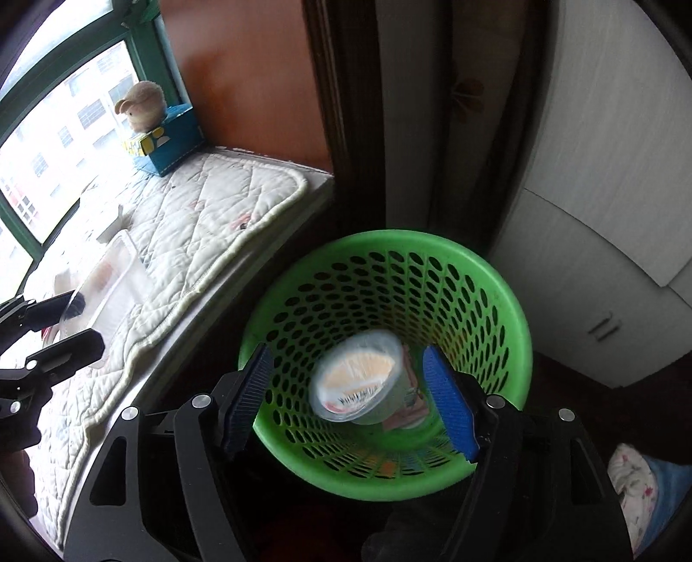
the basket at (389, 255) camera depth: 12.3in
